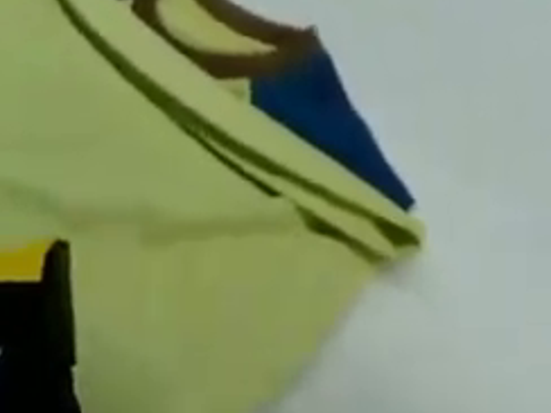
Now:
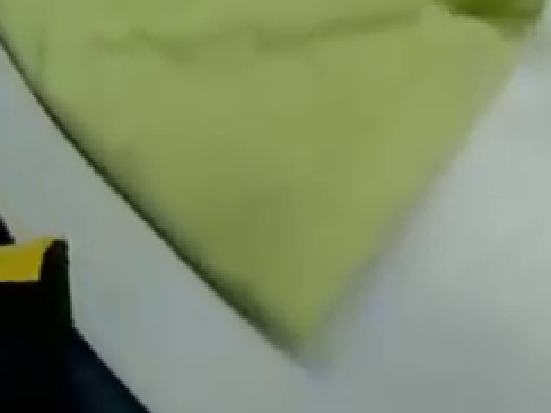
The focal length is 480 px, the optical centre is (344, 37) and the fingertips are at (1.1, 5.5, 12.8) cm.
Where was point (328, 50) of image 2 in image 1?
[203, 253]
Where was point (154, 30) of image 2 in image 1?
[56, 192]
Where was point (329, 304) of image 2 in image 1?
out of view
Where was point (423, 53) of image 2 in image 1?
[292, 271]
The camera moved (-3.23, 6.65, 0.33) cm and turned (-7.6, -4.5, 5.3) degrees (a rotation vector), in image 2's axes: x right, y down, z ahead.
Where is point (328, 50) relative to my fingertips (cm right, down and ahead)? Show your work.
Same point in image 1: (203, 253)
Lens distortion: too large to triangulate
Depth ≈ 20.5 cm
Right of the camera = (x - centre x) × depth / focal length = (328 - 344) × 20.5 / 480 = -0.7 cm
Down from the camera = (y - centre y) × depth / focal length = (50 - 37) × 20.5 / 480 = 0.6 cm
From the fingertips = (right, down, depth) - fingertips = (-0.7, 0.6, 20.5) - (1.1, 5.5, 12.8) = (-1.8, -4.9, 7.7) cm
Between the fingers? no
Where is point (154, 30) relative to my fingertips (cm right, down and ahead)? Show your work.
Same point in image 1: (56, 192)
Lens distortion: too large to triangulate
Depth ≈ 21.6 cm
Right of the camera ≈ -9.0 cm
Down from the camera ≈ -0.3 cm
From the fingertips = (right, down, depth) - fingertips = (-9.0, -0.3, 21.6) - (1.1, 5.5, 12.8) = (-10.1, -5.8, 8.8) cm
Between the fingers? no
